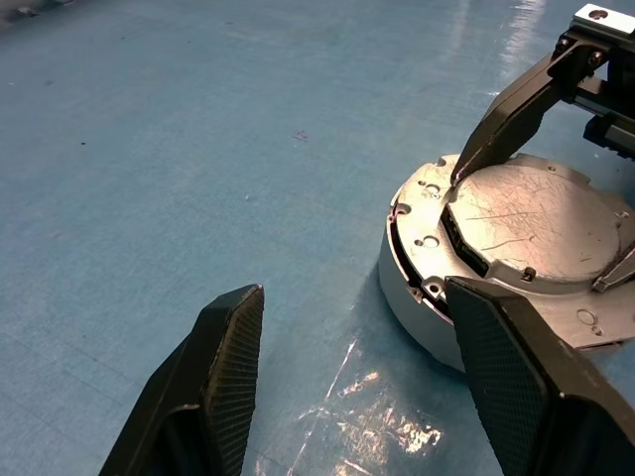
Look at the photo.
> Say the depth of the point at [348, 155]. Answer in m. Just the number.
0.217
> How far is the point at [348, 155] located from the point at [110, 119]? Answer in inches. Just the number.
5.5
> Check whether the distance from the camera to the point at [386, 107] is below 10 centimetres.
No
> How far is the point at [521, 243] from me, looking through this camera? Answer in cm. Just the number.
12.3
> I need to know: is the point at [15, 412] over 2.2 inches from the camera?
Yes
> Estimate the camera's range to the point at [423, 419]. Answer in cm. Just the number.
12.9
